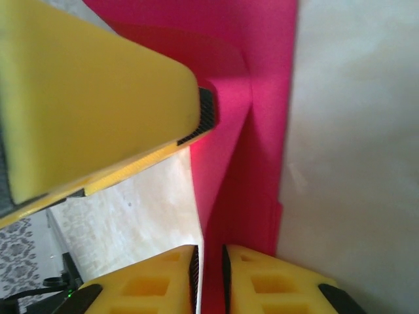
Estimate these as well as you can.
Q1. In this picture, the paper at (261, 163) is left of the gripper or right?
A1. Right.

